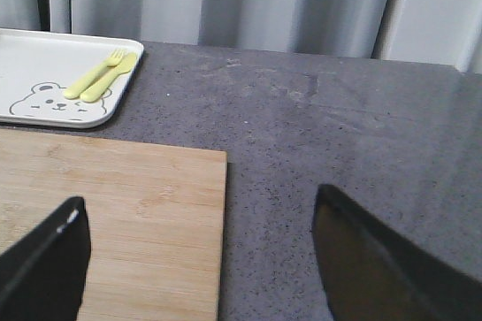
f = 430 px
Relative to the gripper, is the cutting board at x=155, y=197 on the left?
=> yes
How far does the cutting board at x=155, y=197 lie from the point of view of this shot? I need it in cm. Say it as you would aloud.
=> thirty-eight centimetres
